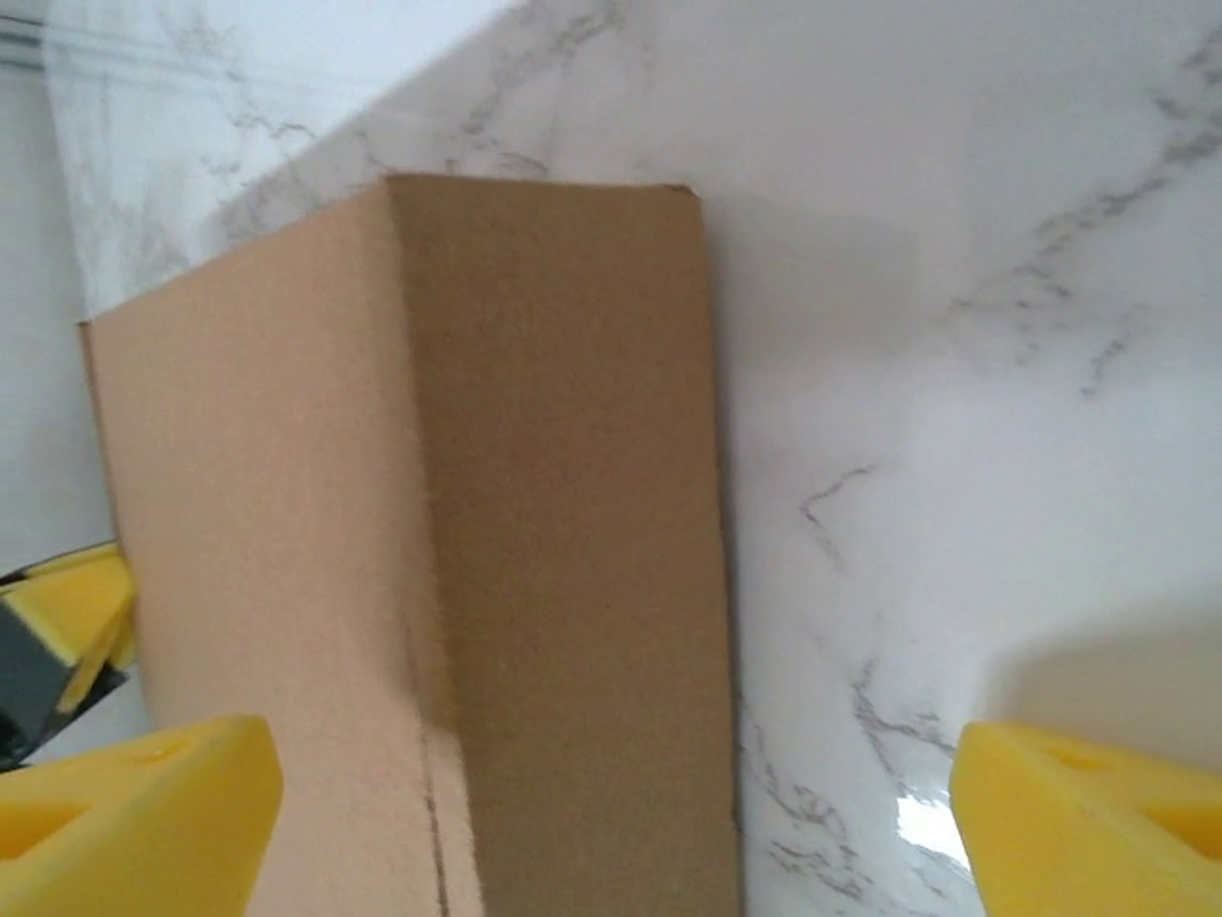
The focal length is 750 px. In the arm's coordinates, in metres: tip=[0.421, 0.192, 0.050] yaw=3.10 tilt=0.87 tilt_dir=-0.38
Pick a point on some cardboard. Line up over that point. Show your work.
Cardboard: pixel (409, 430)
Spot straight below the gripper: (796, 667)
Gap right in the image ≈ -0.020 m
Gap up in the image ≈ 0.040 m
Image right, in the arm's axes = (cos(yaw), sin(yaw)) = (cos(3.10), sin(3.10)) = (-0.999, 0.042)
Image up, in the arm's axes = (-sin(yaw), cos(yaw)) = (-0.042, -0.999)
Move = gap right × image right + gap up × image up = -0.020 × (-0.999, 0.042) + 0.040 × (-0.042, -0.999) = (0.018, -0.041) m
Goal = tip + move = (0.421, 0.192) + (0.018, -0.041) = (0.439, 0.151) m
Distance to move = √(0.018² + (-0.041)²) = 0.045 m
Lined up before the move (within 0.02 m)? 0.045 ≥ 0.02, so no
